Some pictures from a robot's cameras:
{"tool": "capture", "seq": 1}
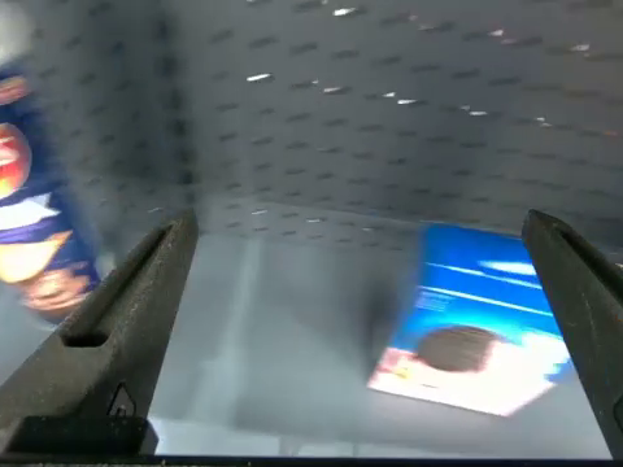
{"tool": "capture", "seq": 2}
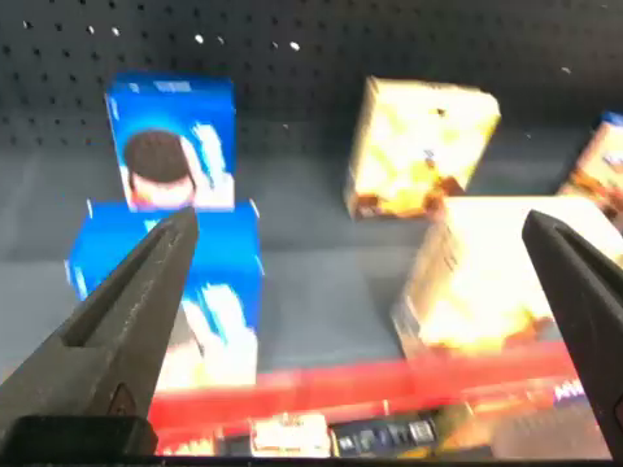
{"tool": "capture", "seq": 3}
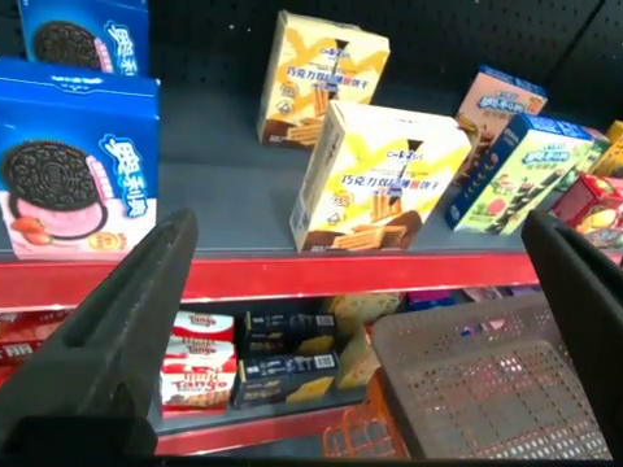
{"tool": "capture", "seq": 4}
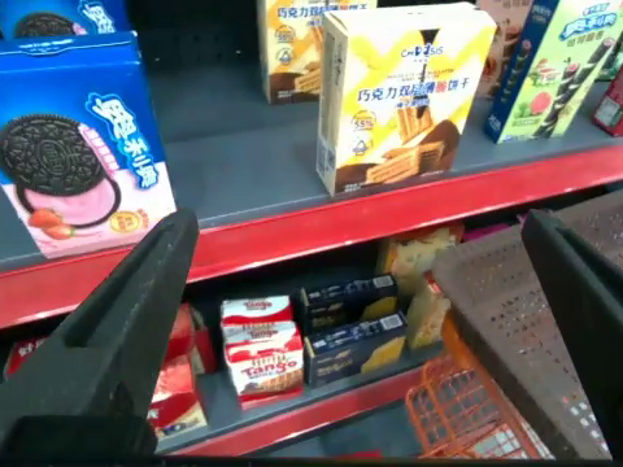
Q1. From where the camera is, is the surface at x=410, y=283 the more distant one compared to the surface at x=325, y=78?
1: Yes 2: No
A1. 1

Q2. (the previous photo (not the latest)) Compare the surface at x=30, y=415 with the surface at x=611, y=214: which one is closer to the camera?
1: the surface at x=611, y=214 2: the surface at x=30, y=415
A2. 2

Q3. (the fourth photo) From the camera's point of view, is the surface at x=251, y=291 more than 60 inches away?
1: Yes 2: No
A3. 2

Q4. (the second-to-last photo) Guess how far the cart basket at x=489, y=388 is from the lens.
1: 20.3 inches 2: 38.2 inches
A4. 1

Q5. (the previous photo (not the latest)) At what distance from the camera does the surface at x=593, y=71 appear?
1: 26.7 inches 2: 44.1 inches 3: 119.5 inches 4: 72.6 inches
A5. 1

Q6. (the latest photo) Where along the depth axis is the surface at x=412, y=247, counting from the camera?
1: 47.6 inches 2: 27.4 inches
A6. 2

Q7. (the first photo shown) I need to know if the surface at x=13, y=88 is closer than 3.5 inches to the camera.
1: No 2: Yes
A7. 1

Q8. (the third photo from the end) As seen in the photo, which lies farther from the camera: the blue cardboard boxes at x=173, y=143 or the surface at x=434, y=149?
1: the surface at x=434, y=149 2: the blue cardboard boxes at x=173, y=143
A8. 1

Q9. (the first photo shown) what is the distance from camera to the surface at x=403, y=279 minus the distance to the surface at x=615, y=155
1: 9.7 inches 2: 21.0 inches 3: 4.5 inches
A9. 3

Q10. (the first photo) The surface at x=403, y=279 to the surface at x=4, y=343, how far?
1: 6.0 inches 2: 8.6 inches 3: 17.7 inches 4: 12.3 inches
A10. 4

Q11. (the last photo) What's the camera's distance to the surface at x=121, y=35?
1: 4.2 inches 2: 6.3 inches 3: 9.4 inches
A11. 3

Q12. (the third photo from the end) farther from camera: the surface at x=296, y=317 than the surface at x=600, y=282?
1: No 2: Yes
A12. 2

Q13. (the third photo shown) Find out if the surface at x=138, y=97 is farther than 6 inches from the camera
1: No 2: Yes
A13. 2

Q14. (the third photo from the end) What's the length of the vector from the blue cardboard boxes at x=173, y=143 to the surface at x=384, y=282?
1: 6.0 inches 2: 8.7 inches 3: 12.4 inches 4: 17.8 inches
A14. 2

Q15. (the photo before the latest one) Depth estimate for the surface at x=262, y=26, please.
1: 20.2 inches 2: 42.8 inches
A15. 1

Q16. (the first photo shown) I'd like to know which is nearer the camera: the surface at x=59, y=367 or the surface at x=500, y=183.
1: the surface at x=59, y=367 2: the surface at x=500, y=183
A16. 1

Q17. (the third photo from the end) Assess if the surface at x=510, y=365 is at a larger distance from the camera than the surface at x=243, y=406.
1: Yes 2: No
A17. 1

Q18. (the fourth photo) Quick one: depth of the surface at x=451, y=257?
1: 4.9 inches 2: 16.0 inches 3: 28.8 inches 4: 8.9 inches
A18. 2

